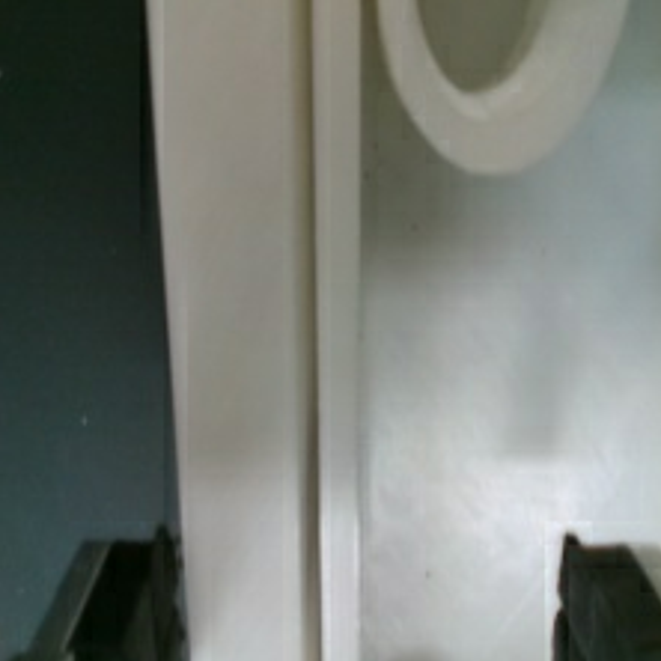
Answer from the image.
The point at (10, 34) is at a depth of 4 inches.
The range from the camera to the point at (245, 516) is 3 inches.
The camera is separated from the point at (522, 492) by 4 inches.
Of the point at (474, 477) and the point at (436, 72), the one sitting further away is the point at (474, 477).
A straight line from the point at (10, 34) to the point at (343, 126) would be 3 inches long.
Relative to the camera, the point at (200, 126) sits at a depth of 3 inches.
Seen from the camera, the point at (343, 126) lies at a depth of 3 inches.
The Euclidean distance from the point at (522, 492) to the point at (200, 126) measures 3 inches.
